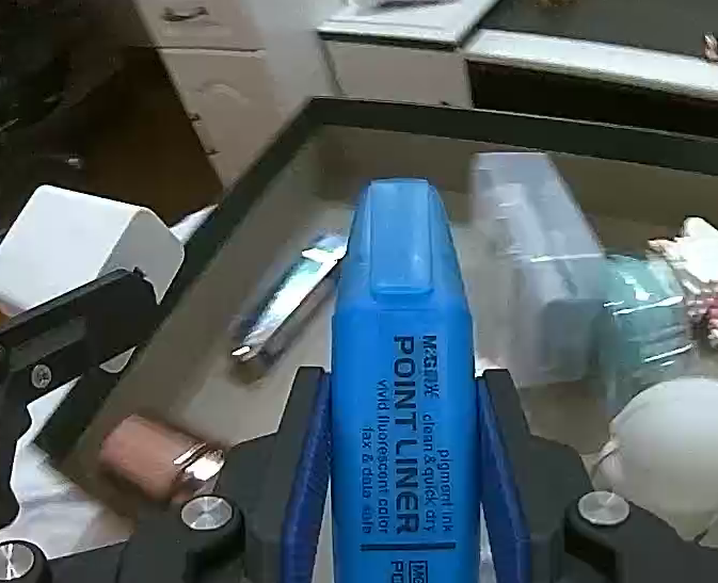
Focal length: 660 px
From where this photo was taken, how far away is the point at [179, 346] in inches?
around 11.8 inches
depth from camera for the point at [129, 13]
Report lengths in inches.
around 86.3 inches
Between the point at [36, 568] and the point at [558, 44], which is further from where the shot was taken?
the point at [558, 44]
What's the distance to the point at [16, 263] from the camera position in inches?
around 6.4 inches
Let me know the depth of the point at [202, 384]. Report lengths in inches.
around 12.0 inches
Estimate depth: the point at [503, 11]. Report lengths in inches.
around 44.2 inches
Measure the point at [503, 11] to the point at [558, 44], straight line. Report lengths in inches.
around 7.1 inches
